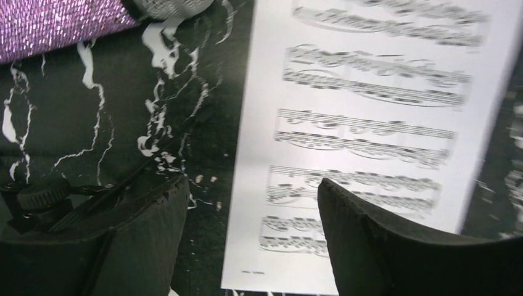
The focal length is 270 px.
Which way, up or down in the image, would the pink microphone at column 46, row 24 have to slide to end up at the white page at column 407, row 131?
Options: down | up
-> down
Which way must the pink microphone at column 46, row 24 move to reach the white page at column 407, row 131, left or right?
Options: right | left
-> right
moving the gripper 1 inch forward: do the fingertips end up short of the pink microphone at column 46, row 24?
Options: No | Yes
-> Yes
